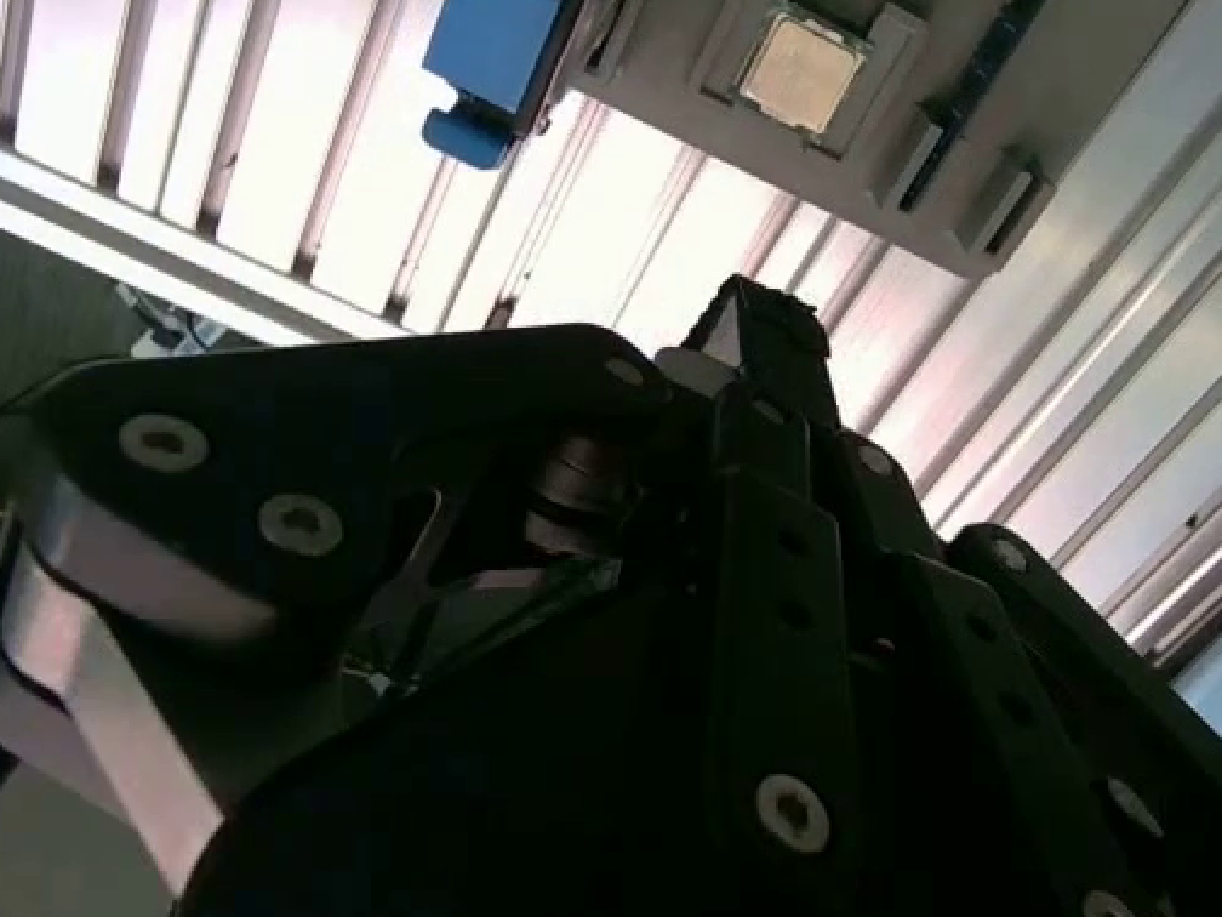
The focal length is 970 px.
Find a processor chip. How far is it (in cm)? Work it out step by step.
Position in the image: (801, 71)
Endpoints: (774, 117), (823, 25)
Size in the image = √((823 − 774)² + (117 − 25)²) = 104 px
True size ≈ 3.3 cm
Depth = focal length × true size / size in the image = 970 × 3.3 / 104 = 30.8 cm
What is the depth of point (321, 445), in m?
0.082
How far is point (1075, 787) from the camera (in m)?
0.077
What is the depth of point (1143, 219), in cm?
36.5
